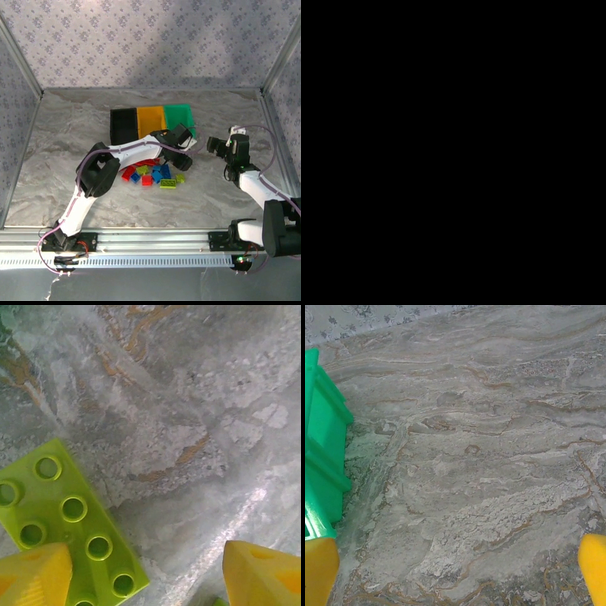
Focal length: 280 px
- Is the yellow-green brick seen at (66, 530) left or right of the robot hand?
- Left!
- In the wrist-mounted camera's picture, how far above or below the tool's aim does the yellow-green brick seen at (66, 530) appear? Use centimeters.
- Jog 0.6 centimetres up.
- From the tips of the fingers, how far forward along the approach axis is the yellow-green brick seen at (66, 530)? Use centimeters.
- Approx. 0.6 centimetres.
